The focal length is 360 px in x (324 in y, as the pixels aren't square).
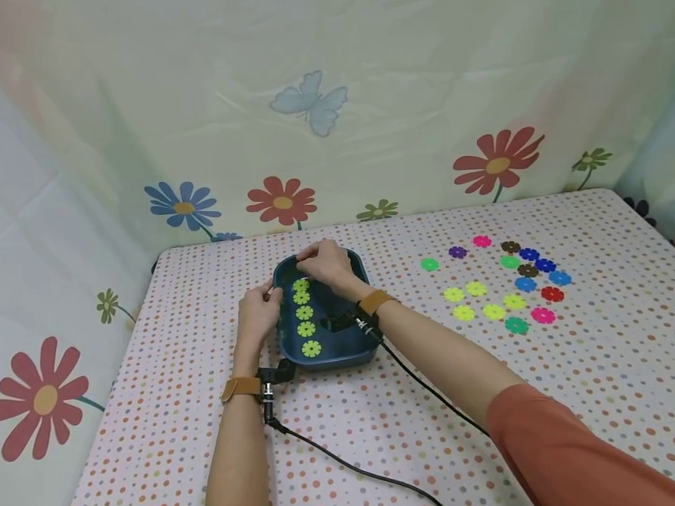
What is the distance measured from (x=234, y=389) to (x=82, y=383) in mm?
291

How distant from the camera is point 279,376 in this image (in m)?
0.537

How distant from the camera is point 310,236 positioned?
0.834 meters

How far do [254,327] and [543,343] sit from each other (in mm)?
441

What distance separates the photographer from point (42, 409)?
47.8cm

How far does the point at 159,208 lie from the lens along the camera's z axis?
755 millimetres

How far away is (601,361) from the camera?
569 mm

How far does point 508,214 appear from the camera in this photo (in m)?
0.801

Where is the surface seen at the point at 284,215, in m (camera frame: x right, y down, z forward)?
(-0.120, -0.093, 0.801)

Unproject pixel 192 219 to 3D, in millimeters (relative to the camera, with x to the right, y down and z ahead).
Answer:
(-322, -84, 781)

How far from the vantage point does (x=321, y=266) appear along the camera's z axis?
57.4 cm

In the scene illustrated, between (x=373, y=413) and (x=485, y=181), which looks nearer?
(x=373, y=413)

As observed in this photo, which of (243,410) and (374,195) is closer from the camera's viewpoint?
(243,410)

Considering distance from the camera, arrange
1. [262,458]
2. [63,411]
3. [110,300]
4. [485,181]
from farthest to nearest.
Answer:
[485,181], [110,300], [63,411], [262,458]

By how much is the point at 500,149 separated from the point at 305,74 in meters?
0.397

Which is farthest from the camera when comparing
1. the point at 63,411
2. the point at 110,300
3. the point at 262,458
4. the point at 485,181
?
the point at 485,181

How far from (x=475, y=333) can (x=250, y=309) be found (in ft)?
1.198

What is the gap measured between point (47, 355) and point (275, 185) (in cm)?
49.5

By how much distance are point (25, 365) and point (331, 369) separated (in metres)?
0.441

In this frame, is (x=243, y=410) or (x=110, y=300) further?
(x=110, y=300)

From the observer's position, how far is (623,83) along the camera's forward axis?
642 mm

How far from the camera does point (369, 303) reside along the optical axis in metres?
0.500

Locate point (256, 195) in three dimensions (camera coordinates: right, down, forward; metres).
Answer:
(-0.168, -0.132, 0.740)
